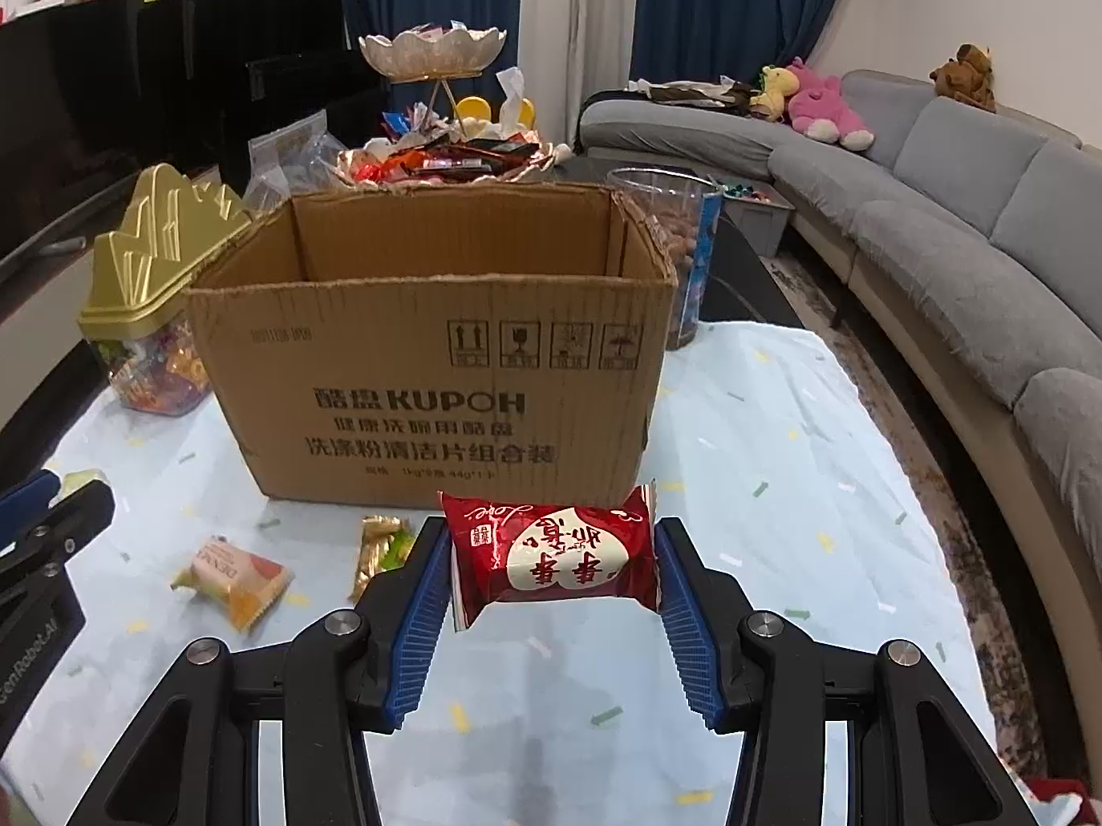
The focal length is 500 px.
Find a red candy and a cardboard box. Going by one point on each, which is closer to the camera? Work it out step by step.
Red candy: at (507, 551), depth ≈ 10.5 cm
Cardboard box: at (467, 341), depth ≈ 20.3 cm
Compare the depths: 10.5 < 20.3
Closer: red candy
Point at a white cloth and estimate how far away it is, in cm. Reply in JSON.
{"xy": [498, 783], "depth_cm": 16.6}
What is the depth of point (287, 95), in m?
1.415
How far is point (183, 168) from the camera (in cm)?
128.9
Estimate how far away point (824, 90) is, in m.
1.780
